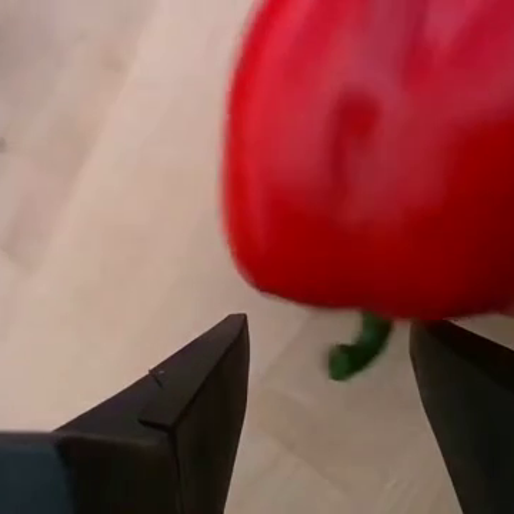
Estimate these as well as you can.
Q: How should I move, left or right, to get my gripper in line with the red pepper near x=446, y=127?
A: Right
